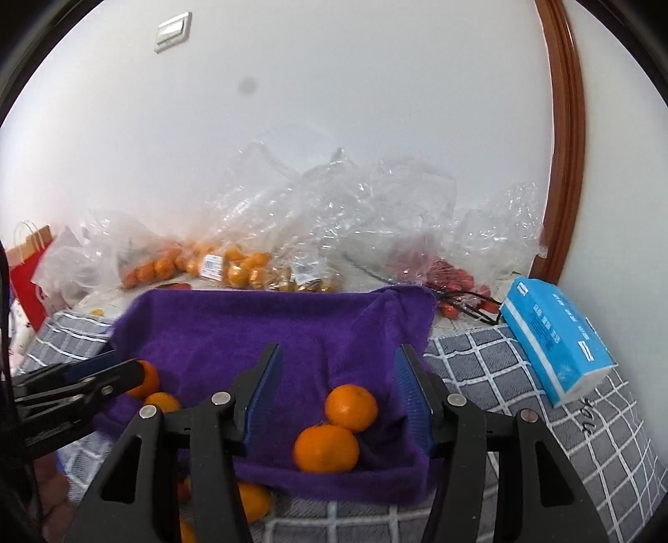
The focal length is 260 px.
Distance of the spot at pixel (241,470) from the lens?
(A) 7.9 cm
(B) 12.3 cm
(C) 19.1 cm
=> (B)
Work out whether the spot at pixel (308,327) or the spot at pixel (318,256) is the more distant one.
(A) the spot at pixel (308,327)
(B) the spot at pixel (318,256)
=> (B)
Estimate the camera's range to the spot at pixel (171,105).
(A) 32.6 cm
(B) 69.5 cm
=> (A)
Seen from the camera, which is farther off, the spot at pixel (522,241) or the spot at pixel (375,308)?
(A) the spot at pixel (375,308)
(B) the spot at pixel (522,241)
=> (B)
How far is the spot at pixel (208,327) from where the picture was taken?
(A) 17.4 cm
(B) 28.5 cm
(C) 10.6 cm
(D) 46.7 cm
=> (B)
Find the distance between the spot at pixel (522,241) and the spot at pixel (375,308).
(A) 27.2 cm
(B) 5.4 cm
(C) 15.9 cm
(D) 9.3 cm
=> (A)
